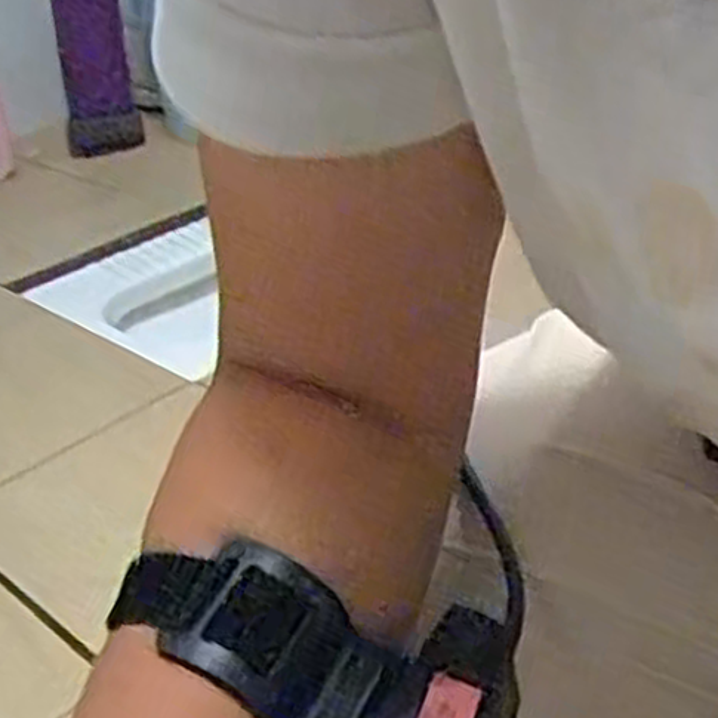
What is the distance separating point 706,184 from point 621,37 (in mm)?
33

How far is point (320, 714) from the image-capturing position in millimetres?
273

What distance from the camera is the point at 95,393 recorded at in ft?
4.746

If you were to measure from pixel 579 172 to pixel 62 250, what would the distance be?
1.403 meters

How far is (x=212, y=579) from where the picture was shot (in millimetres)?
282

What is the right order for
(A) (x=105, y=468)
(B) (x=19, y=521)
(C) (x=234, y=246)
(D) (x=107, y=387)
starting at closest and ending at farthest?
(C) (x=234, y=246)
(B) (x=19, y=521)
(A) (x=105, y=468)
(D) (x=107, y=387)

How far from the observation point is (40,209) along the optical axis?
1547 mm

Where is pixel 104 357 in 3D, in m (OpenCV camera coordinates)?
(-0.347, -0.002, 1.491)

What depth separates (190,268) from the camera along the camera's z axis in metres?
1.375

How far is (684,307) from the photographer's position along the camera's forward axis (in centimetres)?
23.5

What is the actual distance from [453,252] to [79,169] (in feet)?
4.538

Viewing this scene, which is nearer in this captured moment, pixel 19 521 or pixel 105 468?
pixel 19 521

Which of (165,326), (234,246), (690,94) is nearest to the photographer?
(690,94)

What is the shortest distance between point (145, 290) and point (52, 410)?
0.622ft

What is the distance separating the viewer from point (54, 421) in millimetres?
1356

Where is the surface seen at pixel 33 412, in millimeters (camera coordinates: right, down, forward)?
(-393, 64, 1324)

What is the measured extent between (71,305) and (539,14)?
1.100 m

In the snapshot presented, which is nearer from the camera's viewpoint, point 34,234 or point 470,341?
point 470,341

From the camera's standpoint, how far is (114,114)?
1468mm

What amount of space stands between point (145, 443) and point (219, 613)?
2.708ft

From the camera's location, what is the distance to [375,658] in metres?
0.285

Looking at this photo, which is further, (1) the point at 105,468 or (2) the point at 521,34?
(1) the point at 105,468

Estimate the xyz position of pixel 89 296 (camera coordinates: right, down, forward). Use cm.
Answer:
(-31.6, -7.3, 127.8)
